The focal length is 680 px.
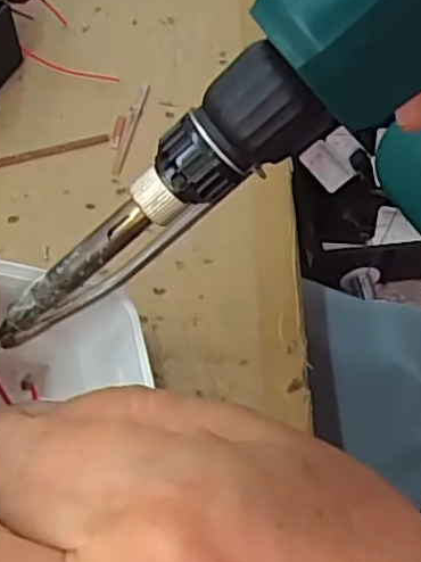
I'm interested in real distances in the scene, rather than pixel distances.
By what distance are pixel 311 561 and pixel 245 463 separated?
0.019 m

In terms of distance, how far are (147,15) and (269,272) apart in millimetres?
142

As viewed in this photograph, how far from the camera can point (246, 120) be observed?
0.140m

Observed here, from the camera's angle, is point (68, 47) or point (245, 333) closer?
point (245, 333)

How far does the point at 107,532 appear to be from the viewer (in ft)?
0.365

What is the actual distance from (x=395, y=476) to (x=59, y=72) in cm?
27.1

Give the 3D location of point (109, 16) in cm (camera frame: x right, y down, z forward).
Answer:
(-4.5, -11.7, 29.6)

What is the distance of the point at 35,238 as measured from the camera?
0.776 ft

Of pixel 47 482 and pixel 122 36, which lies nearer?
pixel 47 482

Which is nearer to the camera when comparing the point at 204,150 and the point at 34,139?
the point at 204,150

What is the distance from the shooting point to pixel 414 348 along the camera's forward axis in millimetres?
399

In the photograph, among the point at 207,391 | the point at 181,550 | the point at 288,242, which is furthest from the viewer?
the point at 288,242

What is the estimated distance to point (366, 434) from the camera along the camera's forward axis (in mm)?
386

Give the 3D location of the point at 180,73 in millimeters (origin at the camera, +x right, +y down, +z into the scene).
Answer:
(-13, -86, 277)

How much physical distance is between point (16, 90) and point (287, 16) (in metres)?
0.176

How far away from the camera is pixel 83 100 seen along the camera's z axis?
0.882 feet

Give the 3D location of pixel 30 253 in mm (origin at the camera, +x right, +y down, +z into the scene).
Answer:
(-61, -10, 234)

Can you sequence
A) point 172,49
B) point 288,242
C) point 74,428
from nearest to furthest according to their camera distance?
point 74,428 → point 288,242 → point 172,49

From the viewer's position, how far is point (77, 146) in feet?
0.840

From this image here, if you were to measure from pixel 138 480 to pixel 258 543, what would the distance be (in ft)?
0.071

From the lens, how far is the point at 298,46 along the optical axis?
12.5 centimetres

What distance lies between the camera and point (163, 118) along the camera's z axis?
26.7 cm

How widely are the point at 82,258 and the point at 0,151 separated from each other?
11.3 centimetres
